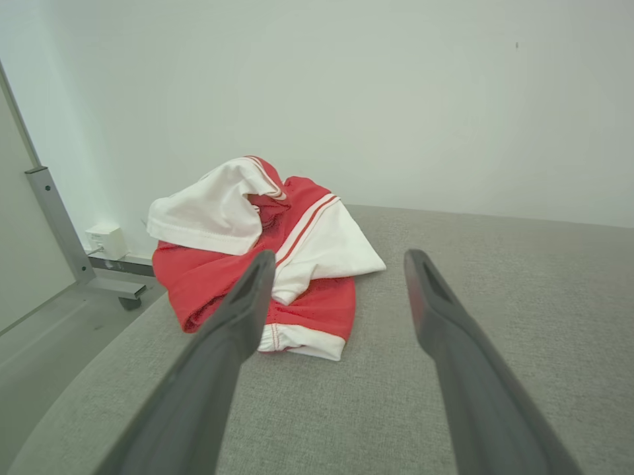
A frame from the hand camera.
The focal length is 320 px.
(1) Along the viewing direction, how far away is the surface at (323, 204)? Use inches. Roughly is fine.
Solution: The camera is 14 in from the surface at (323, 204).
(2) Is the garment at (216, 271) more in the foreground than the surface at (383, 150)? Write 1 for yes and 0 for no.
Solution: 1
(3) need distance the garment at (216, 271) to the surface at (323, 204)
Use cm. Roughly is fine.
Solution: It comes to 14 cm.
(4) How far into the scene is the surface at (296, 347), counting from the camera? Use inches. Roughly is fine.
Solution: 10 in from the camera.
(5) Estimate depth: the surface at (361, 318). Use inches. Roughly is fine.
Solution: The surface at (361, 318) sits about 11 in away.
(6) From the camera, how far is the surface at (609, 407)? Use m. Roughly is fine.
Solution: Roughly 0.19 m.
